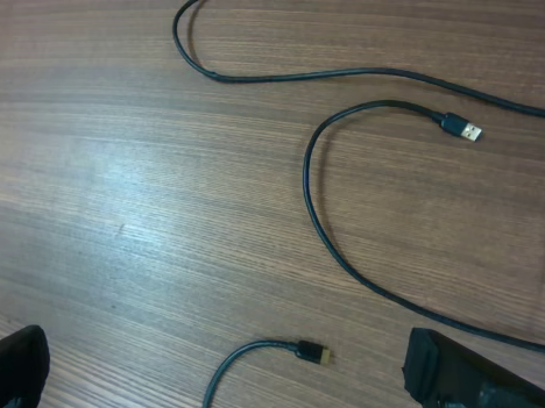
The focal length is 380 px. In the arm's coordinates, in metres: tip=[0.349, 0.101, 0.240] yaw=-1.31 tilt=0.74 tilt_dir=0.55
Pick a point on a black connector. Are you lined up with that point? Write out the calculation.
Black connector: at (454, 123)
Where the gripper would land, going straight down: (305, 325)
Error right in the picture ≈ 0.138 m
Error up in the picture ≈ 0.173 m
Picture right, in the arm's axes = (cos(yaw), sin(yaw)) = (cos(-1.31), sin(-1.31)) = (0.258, -0.966)
Picture up, in the arm's axes = (-sin(yaw), cos(yaw)) = (0.966, 0.258)
Move = error right · picture right + error up · picture up = 0.138 · (0.258, -0.966) + 0.173 · (0.966, 0.258) = (0.203, -0.089) m
New position = tip + move = (0.349, 0.101) + (0.203, -0.089) = (0.552, 0.012) m
Length of the move = √(0.203² + (-0.089)²) = 0.222 m
Lined up (within 0.02 m)? 0.222 ≥ 0.02, so no
